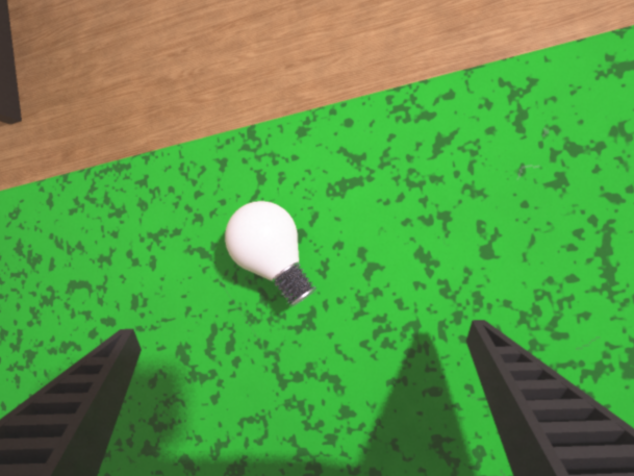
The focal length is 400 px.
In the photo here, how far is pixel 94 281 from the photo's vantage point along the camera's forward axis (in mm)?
180

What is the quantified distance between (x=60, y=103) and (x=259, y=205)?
1.521 metres

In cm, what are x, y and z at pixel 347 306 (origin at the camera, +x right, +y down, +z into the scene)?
(1.1, 2.6, 15.2)

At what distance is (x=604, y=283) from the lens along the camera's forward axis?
0.132 metres

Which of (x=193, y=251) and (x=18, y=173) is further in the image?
(x=18, y=173)

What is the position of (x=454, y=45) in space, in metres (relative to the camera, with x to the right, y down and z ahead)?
(0.358, -0.502, 1.042)

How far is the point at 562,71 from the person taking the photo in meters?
0.137

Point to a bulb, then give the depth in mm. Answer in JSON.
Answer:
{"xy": [269, 248], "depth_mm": 136}

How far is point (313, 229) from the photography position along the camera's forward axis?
0.156m

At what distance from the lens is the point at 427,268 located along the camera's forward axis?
145mm

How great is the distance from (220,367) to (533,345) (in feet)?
0.387

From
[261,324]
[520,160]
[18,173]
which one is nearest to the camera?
[520,160]

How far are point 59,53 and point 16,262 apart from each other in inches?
58.92

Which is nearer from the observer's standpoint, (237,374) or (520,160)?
(520,160)

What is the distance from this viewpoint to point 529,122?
0.455 ft

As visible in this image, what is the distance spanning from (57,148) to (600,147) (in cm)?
155.8

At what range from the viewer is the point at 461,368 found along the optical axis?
142mm

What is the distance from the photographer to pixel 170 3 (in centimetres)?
125.0
